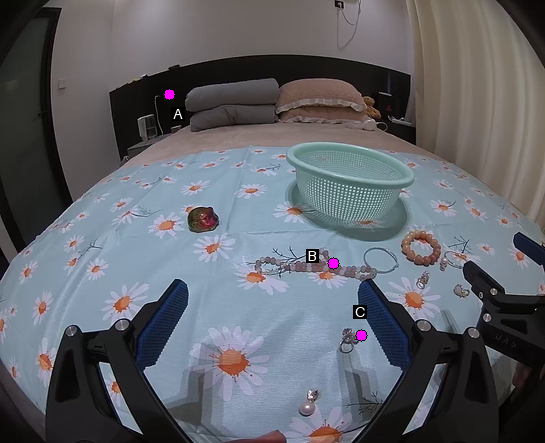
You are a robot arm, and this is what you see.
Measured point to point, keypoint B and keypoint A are 1.964 metres apart.
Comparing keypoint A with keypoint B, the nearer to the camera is keypoint B.
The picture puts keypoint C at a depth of 0.148 metres.
